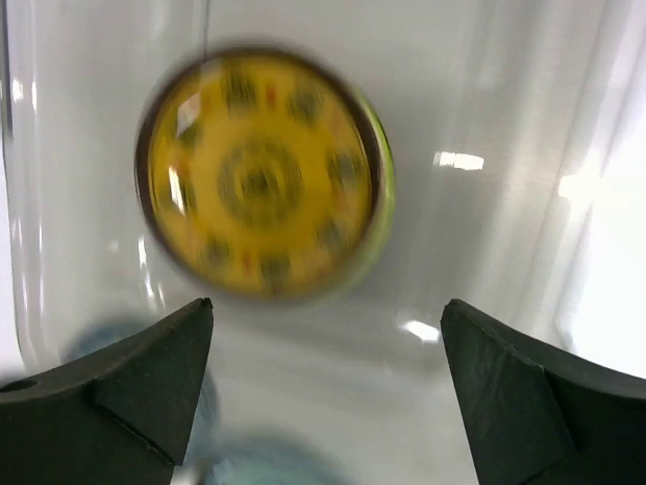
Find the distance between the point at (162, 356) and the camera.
10.4 centimeters.
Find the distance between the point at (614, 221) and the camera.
25.2 centimeters.
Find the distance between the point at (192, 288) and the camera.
33.6 centimeters.
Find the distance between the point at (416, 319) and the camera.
29.5 centimeters.
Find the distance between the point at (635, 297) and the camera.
25.6 centimeters.
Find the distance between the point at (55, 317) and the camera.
37.7 centimeters.
